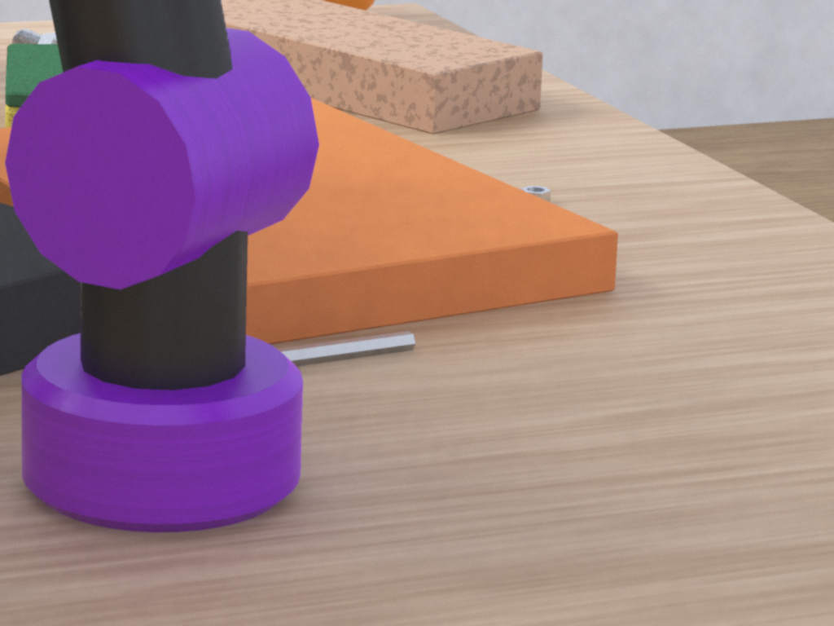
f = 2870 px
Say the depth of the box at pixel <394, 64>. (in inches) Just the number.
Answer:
45.7
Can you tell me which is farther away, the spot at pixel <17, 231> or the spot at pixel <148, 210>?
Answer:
spot at pixel <17, 231>
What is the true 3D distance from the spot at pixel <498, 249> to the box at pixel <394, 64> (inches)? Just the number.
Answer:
9.7
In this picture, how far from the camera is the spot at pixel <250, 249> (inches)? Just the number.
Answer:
36.1
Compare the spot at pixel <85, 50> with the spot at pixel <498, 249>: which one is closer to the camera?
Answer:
spot at pixel <85, 50>
